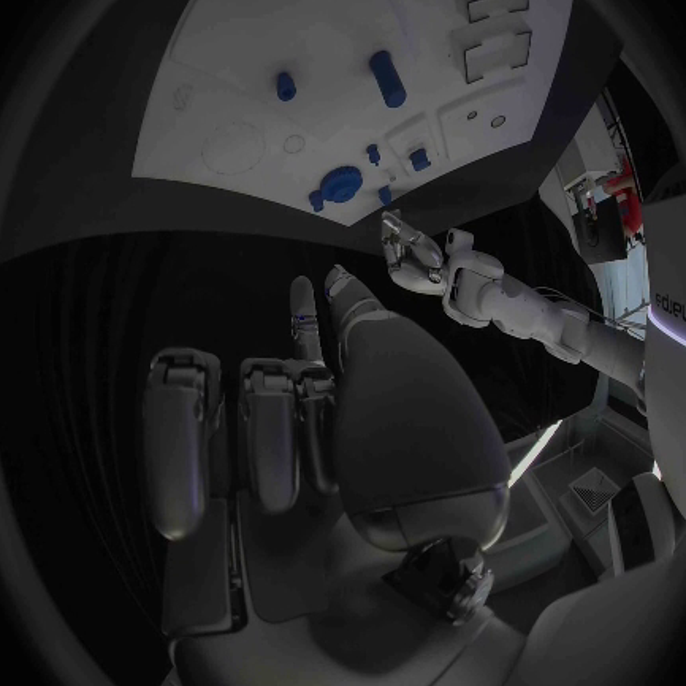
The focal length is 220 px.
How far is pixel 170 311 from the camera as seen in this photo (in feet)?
2.073

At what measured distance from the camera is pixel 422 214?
50.0 cm

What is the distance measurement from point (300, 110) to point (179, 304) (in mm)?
775

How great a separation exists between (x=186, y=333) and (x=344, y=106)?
0.785m

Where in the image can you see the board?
(287, 40)

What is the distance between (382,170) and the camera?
0.272 metres

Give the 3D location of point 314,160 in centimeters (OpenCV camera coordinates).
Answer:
(-3.4, -17.4, 21.8)

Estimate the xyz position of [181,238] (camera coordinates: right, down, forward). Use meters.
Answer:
(-0.635, -0.326, 0.654)

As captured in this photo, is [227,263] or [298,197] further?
[227,263]

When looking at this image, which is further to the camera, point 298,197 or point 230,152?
point 298,197

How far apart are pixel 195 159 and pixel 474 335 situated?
4.020ft

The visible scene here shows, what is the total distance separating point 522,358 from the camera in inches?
36.78

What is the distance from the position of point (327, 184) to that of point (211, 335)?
0.667 metres

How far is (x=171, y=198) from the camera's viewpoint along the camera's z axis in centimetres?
17.6

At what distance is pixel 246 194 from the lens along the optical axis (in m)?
0.231

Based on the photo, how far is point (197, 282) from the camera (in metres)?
0.692

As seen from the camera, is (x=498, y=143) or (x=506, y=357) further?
(x=506, y=357)

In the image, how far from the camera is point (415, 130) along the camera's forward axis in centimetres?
19.1
